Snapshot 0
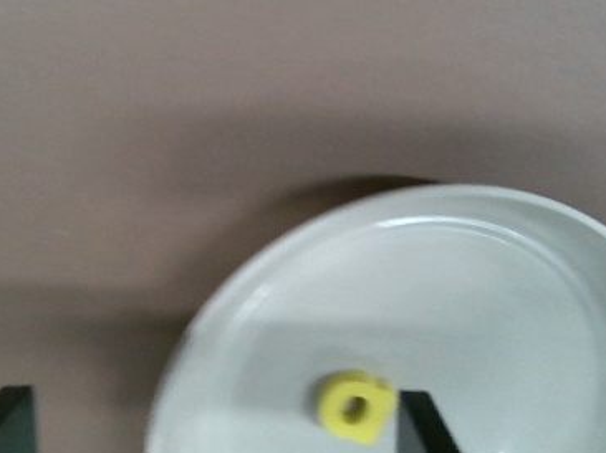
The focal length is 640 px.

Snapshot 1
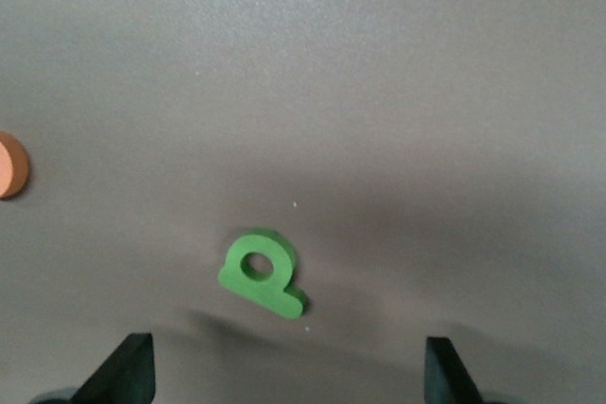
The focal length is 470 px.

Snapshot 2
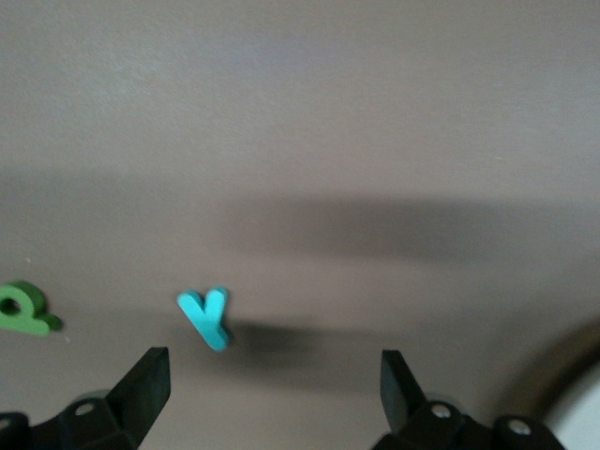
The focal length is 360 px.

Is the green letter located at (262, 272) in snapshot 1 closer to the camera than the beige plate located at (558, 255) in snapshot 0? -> yep
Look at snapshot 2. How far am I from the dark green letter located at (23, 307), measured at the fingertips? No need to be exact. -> 5 in
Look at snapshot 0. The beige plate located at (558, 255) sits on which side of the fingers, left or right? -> right
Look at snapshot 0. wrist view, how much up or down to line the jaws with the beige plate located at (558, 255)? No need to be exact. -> up: 1 in
